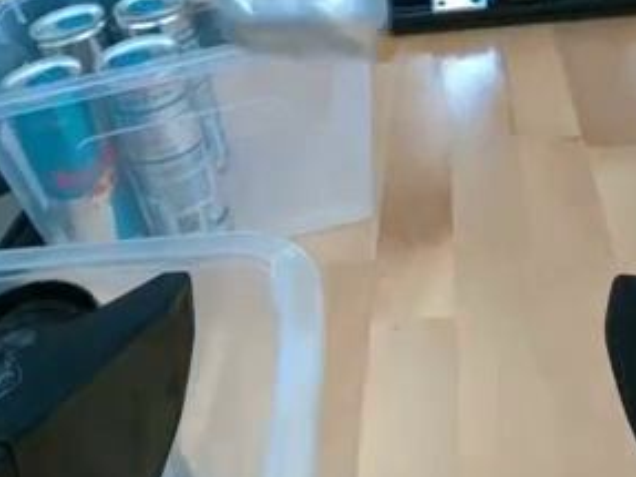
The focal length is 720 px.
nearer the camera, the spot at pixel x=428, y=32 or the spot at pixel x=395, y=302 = the spot at pixel x=395, y=302
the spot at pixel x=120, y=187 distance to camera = 45.1 centimeters
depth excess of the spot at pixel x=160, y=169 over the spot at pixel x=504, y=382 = 6.2 centimeters
